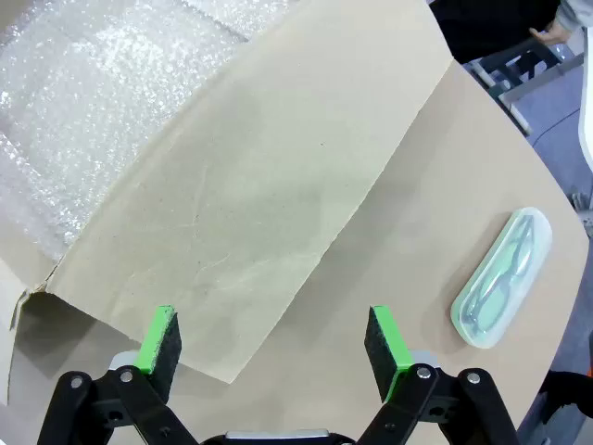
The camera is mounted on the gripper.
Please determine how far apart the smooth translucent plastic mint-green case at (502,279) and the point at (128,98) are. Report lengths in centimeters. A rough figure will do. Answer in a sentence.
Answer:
Between the smooth translucent plastic mint-green case at (502,279) and the point at (128,98), the distance is 37cm.
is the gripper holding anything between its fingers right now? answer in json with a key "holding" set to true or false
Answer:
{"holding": false}
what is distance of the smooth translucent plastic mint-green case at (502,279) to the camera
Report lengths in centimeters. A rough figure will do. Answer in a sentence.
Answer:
The smooth translucent plastic mint-green case at (502,279) sits 28cm from the camera.
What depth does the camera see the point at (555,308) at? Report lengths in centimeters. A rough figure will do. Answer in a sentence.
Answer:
The point at (555,308) is at a depth of 33cm.
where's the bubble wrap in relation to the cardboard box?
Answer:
the bubble wrap is inside the cardboard box.
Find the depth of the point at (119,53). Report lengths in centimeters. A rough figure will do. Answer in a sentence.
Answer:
The point at (119,53) appears at a camera distance of 23cm.
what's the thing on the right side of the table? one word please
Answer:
case
